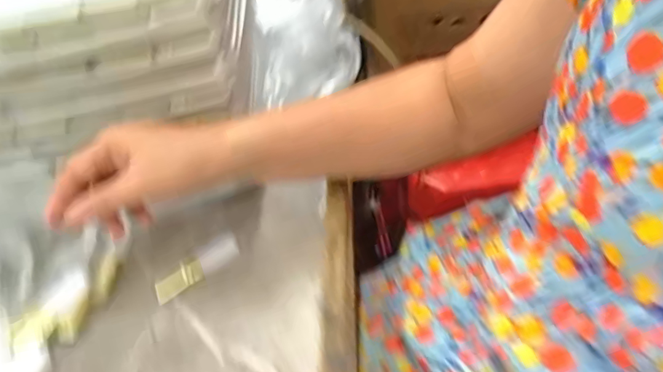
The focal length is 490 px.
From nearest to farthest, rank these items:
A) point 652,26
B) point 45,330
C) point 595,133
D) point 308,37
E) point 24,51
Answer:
point 652,26 < point 595,133 < point 24,51 < point 45,330 < point 308,37

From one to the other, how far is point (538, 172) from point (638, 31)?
0.091 m

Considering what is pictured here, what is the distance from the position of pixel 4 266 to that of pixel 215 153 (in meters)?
0.214

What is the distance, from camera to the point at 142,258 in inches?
17.17

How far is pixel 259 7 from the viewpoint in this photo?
1.661 ft

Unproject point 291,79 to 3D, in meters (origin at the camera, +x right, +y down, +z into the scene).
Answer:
(-0.041, -0.110, 0.506)

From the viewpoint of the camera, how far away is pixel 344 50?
52.3cm

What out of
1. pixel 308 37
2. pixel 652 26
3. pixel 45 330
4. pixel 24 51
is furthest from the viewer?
pixel 308 37

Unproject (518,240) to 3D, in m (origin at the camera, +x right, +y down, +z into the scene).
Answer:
(0.103, 0.030, 0.271)

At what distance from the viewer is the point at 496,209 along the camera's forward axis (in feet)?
1.451

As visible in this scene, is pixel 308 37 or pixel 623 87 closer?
pixel 623 87

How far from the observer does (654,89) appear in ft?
0.642

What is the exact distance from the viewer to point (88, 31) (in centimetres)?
34.7

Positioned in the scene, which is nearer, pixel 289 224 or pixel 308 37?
pixel 289 224

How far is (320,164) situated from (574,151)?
0.194 metres

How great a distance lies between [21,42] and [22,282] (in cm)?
19.8

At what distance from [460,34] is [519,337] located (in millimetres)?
875

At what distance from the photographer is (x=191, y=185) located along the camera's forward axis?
35.9 cm

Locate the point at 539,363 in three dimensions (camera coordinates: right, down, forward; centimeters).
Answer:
(9.7, 8.3, 23.0)

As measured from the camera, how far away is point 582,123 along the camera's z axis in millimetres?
230

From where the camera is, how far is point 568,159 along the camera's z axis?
0.239 metres

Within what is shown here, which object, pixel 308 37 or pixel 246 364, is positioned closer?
pixel 246 364

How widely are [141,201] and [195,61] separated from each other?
113 millimetres
